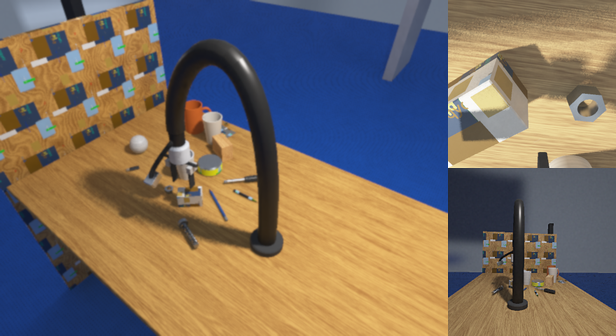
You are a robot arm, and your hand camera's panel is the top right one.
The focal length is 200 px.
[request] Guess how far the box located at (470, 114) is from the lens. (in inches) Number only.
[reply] 4.7
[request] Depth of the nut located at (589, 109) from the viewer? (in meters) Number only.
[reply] 0.172
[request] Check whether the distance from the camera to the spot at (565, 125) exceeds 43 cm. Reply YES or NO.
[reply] NO
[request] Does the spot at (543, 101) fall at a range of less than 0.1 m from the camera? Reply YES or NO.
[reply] NO
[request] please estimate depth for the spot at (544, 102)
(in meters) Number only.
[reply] 0.174
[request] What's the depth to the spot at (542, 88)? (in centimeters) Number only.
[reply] 16.7
